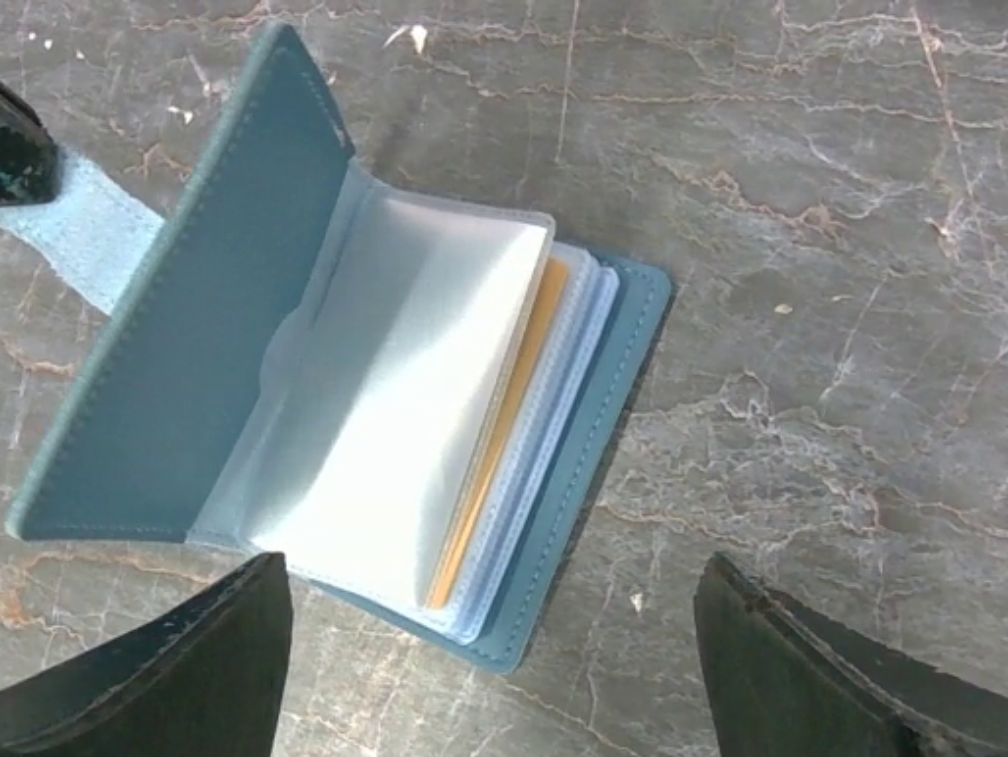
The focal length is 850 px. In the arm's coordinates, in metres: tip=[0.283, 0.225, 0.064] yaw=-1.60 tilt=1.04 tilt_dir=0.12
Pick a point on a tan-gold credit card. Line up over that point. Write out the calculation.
Tan-gold credit card: pixel (555, 275)
Where the gripper would land: (553, 572)
Error right in the image ~ 0.003 m
Error up in the image ~ 0.068 m
Image right, in the arm's axes = (cos(yaw), sin(yaw)) = (cos(-1.60), sin(-1.60)) = (-0.029, -1.000)
Image up, in the arm's axes = (-sin(yaw), cos(yaw)) = (1.000, -0.029)
Move = error right * image right + error up * image up = 0.003 * (-0.029, -1.000) + 0.068 * (1.000, -0.029) = (0.068, -0.005) m
Target = tip + move = (0.283, 0.225) + (0.068, -0.005) = (0.351, 0.220) m
Distance to move = sqrt(0.068**2 + (-0.005)**2) = 0.068 m
Already lined up (within 0.02 m)? 0.068 >= 0.02, so no
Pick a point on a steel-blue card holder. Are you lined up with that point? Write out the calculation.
Steel-blue card holder: pixel (161, 401)
Where the gripper would land: (553, 572)
Error right in the image ~ -0.065 m
Error up in the image ~ 0.032 m
Image right, in the arm's axes = (cos(yaw), sin(yaw)) = (cos(-1.60), sin(-1.60)) = (-0.029, -1.000)
Image up, in the arm's axes = (-sin(yaw), cos(yaw)) = (1.000, -0.029)
Move = error right * image right + error up * image up = -0.065 * (-0.029, -1.000) + 0.032 * (1.000, -0.029) = (0.034, 0.064) m
Target = tip + move = (0.283, 0.225) + (0.034, 0.064) = (0.317, 0.289) m
Distance to move = sqrt(0.034**2 + 0.064**2) = 0.072 m
Lined up (within 0.02 m)? 0.072 >= 0.02, so no
